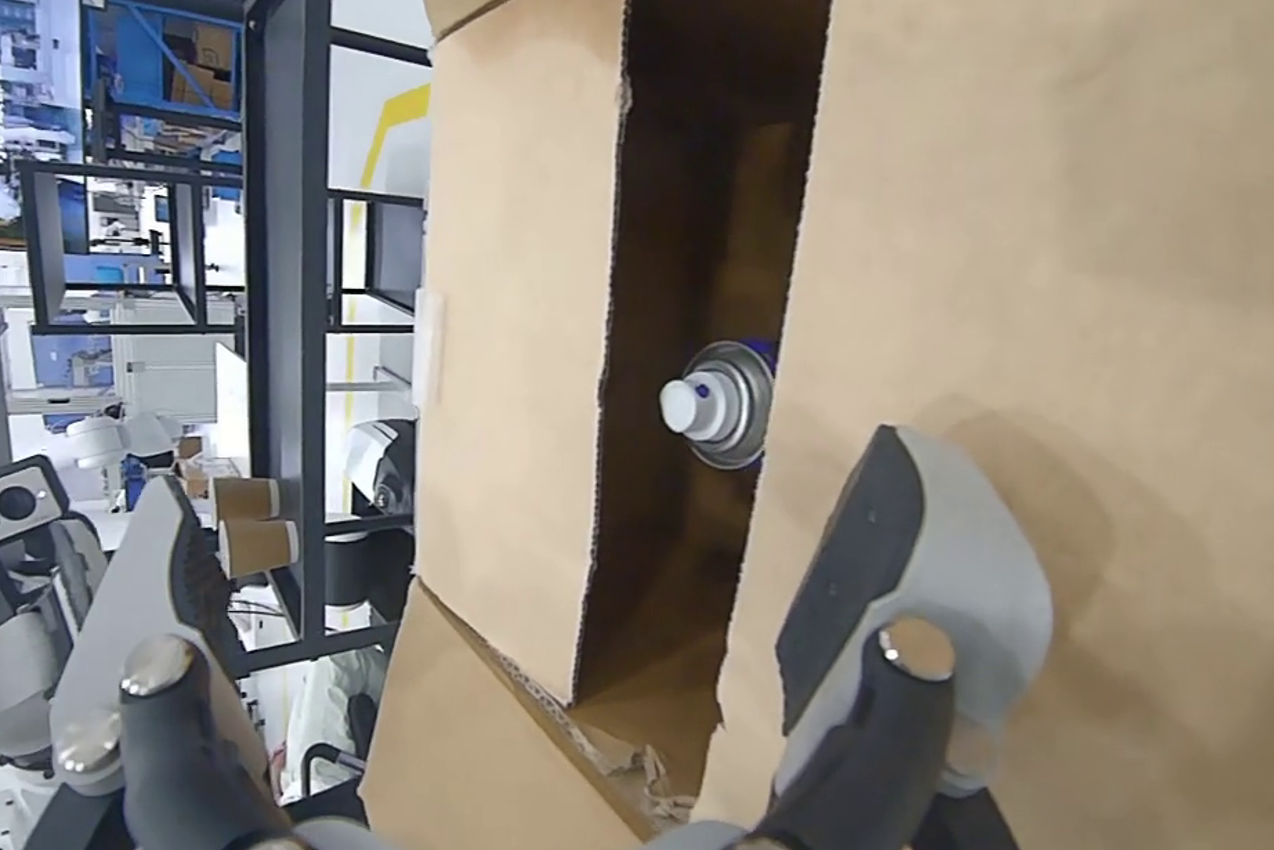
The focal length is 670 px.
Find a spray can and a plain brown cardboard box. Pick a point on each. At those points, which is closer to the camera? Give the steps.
Spray can: pixel (716, 404), depth: about 20.5 cm
Plain brown cardboard box: pixel (1128, 216), depth: about 8.3 cm
Depths: 8.3 < 20.5
Closer: plain brown cardboard box
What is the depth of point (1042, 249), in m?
0.093
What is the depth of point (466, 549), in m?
0.270
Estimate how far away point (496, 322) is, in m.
0.234
